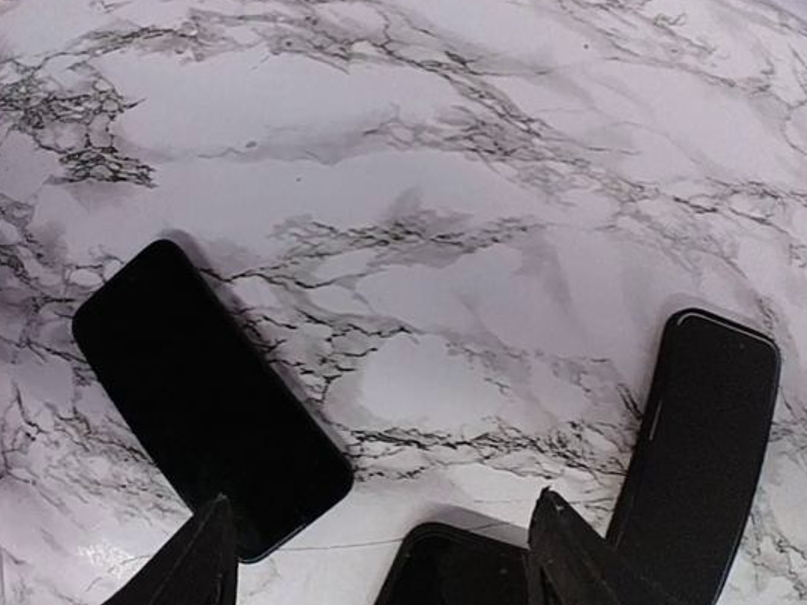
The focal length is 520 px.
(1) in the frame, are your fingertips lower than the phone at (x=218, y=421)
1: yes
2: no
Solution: 1
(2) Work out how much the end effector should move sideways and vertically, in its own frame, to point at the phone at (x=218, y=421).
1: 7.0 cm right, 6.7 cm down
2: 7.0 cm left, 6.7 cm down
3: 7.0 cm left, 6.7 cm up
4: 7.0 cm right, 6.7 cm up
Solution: 2
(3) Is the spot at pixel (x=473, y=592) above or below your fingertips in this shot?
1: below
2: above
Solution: 1
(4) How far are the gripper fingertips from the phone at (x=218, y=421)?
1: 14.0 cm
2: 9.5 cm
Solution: 1
